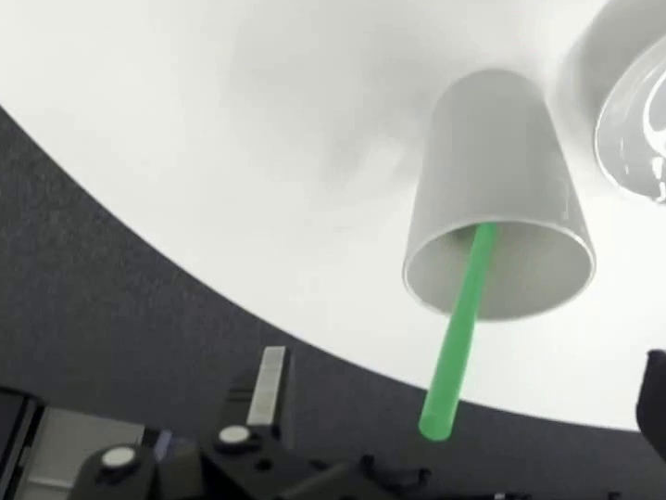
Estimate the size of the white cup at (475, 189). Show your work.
Physical size ≈ 12.4 cm
Edge pixels: (446, 92), (514, 318)
Size in the image = √((514 - 446)² + (318 - 92)²) = 236 px
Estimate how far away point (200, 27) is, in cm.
32.3
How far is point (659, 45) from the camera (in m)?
0.286
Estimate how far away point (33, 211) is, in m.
1.708
